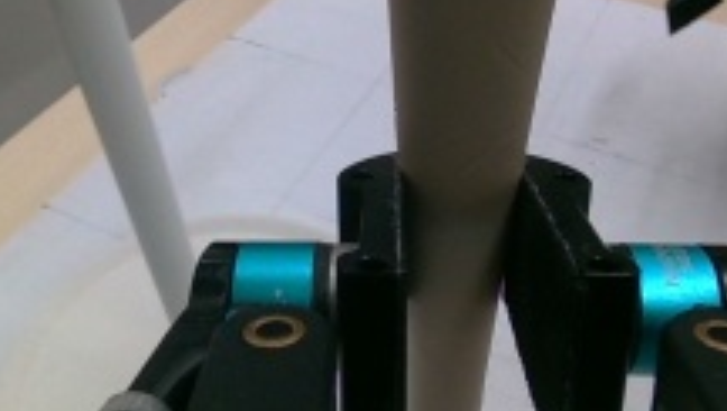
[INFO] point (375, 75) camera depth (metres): 0.543
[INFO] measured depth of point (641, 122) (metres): 0.506
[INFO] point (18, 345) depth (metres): 0.373
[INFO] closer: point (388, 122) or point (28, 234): point (28, 234)
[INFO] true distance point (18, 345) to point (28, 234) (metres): 0.087
